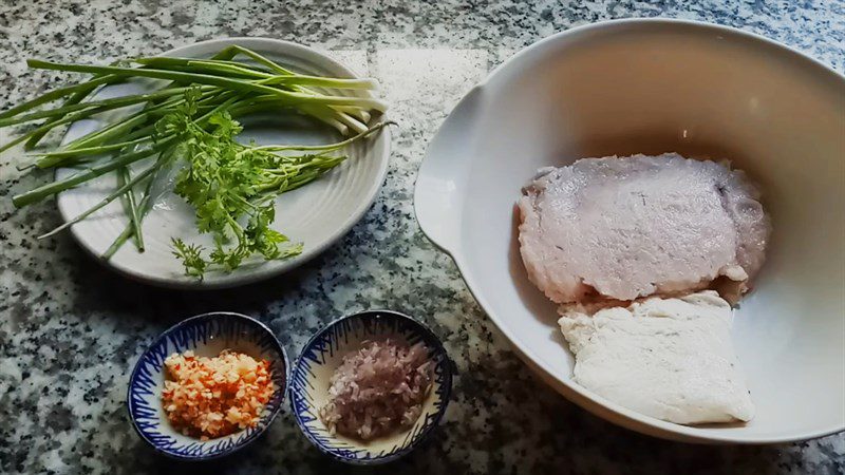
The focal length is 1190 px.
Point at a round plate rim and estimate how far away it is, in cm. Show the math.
Position in the image: (256, 271)
Endpoints: (138, 281), (357, 75)
Size in the image = √((357 - 138)² + (281 - 75)²) = 301 px
Actual size ≈ 18.3 cm
Distance from the camera = focal length × actual size / size in the image = 1190 × 18.3 / 301 = 72.3 cm
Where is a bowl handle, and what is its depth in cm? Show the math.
Position in the image: (448, 174)
Endpoints: (433, 242), (473, 88)
Size in the image = √((473 - 433)² + (242 - 88)²) = 159 px
Actual size ≈ 9.1 cm
Distance from the camera = focal length × actual size / size in the image = 1190 × 9.1 / 159 = 68.1 cm
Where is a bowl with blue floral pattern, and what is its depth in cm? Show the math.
Position in the image: (332, 359)
Endpoints: (296, 418), (444, 348)
Size in the image = √((444 - 296)² + (418 - 348)²) = 164 px
Actual size ≈ 9.2 cm
Distance from the camera = focal length × actual size / size in the image = 1190 × 9.2 / 164 = 66.8 cm
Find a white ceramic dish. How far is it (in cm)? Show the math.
Position in the image: (293, 209)
Endpoints: (80, 241), (388, 133)
Size in the image = √((388 - 80)² + (241 - 133)²) = 326 px
Actual size ≈ 21.1 cm
Distance from the camera = focal length × actual size / size in the image = 1190 × 21.1 / 326 = 77.0 cm
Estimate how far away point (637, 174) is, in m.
0.753
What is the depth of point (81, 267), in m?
0.768
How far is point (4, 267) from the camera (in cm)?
77.4
